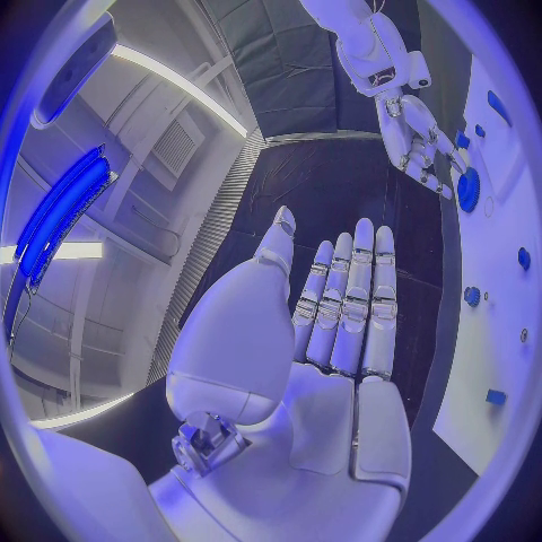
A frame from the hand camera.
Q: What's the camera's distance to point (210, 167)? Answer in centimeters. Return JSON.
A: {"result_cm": 182.7}
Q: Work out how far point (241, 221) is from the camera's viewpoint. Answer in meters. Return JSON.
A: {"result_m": 1.175}
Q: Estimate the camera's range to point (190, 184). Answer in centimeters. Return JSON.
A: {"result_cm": 170.8}
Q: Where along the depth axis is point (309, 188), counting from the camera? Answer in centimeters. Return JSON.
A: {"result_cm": 94.8}
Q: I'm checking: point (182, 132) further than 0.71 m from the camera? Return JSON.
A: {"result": true}
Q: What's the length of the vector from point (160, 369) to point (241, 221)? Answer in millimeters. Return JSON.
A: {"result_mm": 1341}
